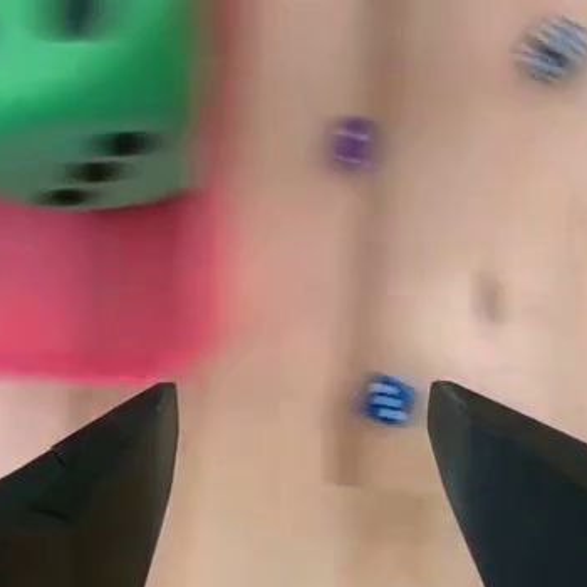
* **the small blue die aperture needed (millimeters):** 17
